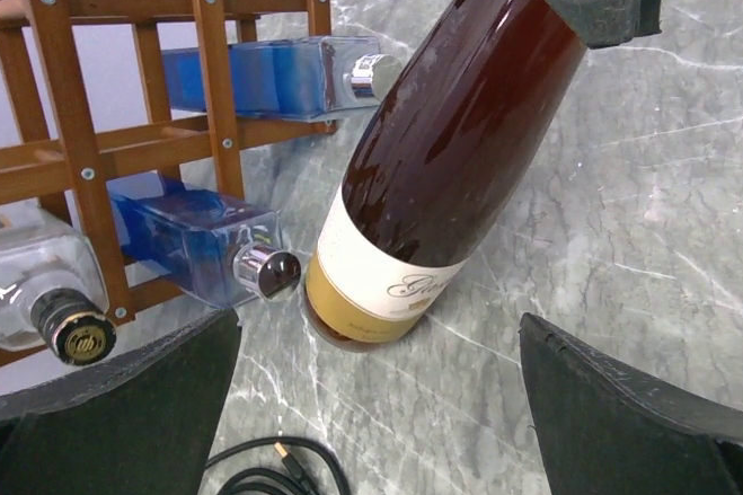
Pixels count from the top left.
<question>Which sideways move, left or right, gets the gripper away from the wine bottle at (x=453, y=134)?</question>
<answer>left</answer>
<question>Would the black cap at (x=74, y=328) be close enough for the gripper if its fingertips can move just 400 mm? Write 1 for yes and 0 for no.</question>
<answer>1</answer>
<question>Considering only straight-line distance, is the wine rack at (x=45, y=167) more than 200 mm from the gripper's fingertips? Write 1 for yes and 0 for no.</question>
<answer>1</answer>
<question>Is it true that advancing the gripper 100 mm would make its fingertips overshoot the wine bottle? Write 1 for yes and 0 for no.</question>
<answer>1</answer>
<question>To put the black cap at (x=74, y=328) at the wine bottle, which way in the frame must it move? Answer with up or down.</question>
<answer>up</answer>
